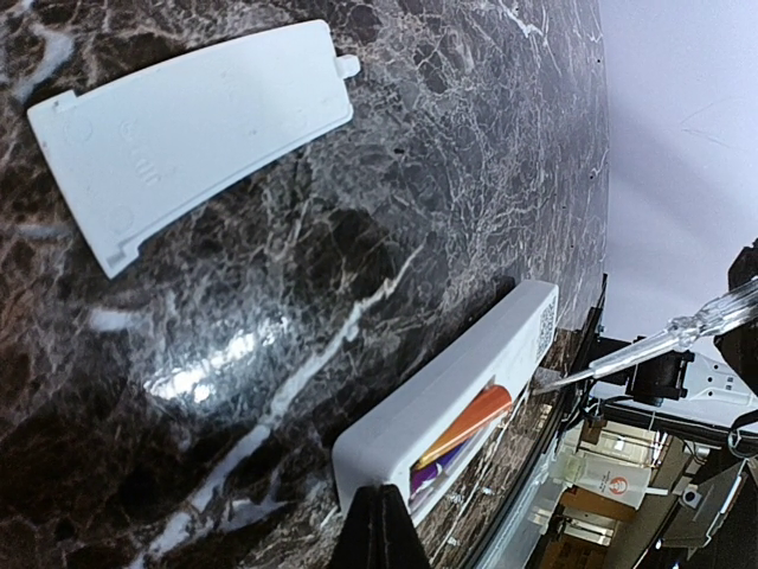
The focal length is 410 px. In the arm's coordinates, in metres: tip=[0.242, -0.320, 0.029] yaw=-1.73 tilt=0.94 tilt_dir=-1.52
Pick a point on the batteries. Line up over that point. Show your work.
Batteries: at (468, 426)
Spot straight below the gripper: (328, 476)
Error right in the image ≈ 0.034 m
Error up in the image ≈ 0.008 m
Image right, in the arm's axes = (cos(yaw), sin(yaw)) = (cos(-1.73), sin(-1.73)) = (-0.159, -0.987)
Image up, in the arm's axes = (-sin(yaw), cos(yaw)) = (0.987, -0.159)
Move = error right · image right + error up · image up = 0.034 · (-0.159, -0.987) + 0.008 · (0.987, -0.159) = (0.002, -0.035) m
Target = tip + move = (0.242, -0.320) + (0.002, -0.035) = (0.244, -0.355) m
Distance to move = √(0.002² + (-0.035)²) = 0.035 m
Lined up already (within 0.02 m)? 0.035 ≥ 0.02, so no
